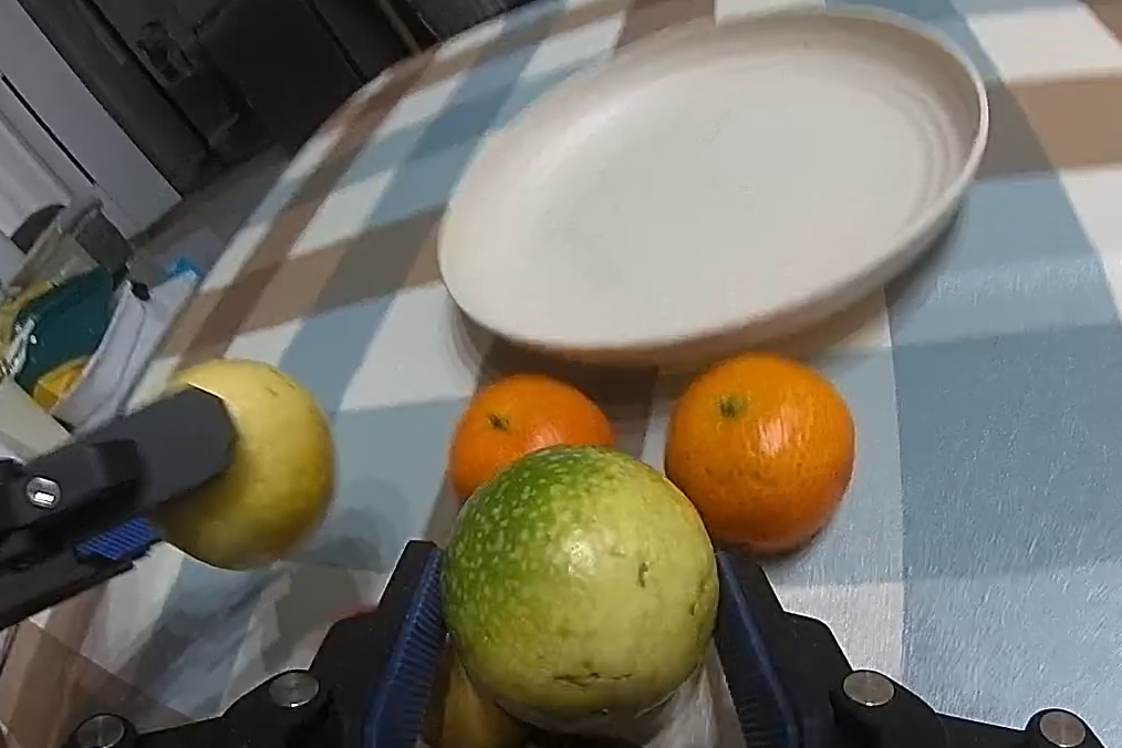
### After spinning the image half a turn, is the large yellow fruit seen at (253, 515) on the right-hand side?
yes

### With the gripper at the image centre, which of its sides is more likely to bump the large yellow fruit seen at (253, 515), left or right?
left

